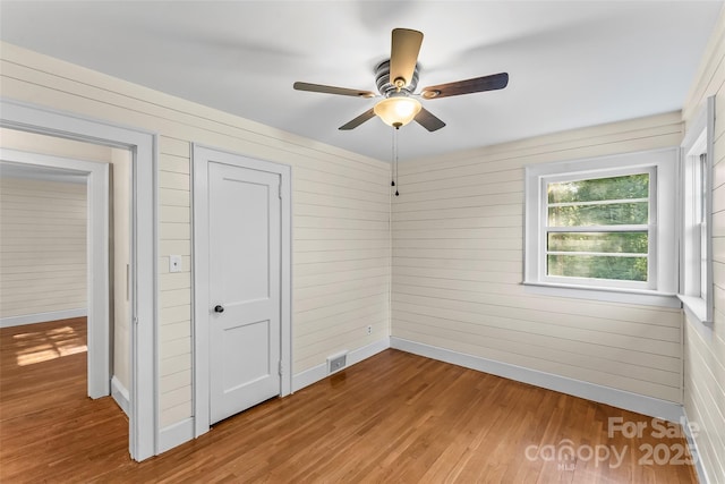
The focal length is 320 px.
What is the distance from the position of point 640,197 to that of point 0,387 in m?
6.42

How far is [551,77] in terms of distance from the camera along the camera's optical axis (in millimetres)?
2078

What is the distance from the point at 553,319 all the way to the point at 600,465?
1321 millimetres

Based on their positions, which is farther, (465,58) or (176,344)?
(176,344)

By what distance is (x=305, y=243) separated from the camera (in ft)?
10.8

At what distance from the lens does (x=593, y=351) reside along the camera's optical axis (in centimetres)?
298

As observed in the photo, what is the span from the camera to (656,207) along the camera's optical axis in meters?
2.73

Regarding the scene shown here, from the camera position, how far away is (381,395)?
3.12 m

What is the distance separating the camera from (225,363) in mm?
2688

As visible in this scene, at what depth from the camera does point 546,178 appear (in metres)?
3.31

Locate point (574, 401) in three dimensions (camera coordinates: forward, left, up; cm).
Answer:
(295, -197, -148)

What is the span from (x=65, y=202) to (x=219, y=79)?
6.08 meters

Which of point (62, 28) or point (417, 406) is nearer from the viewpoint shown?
point (62, 28)

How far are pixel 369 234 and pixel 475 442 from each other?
8.14 feet

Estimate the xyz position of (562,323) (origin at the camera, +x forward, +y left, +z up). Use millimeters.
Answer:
(3154, -1986, -810)

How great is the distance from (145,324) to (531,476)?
9.13 ft

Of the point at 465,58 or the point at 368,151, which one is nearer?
the point at 465,58

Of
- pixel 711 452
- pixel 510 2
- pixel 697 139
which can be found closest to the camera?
pixel 510 2

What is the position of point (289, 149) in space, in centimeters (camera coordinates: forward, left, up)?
(313, 72, 91)

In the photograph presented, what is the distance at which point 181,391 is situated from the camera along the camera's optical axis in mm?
2404

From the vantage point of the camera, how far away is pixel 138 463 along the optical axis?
2158mm

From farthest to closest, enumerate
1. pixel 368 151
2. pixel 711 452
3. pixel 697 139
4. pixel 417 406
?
pixel 368 151 > pixel 417 406 > pixel 697 139 > pixel 711 452

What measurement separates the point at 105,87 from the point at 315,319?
2.56 metres
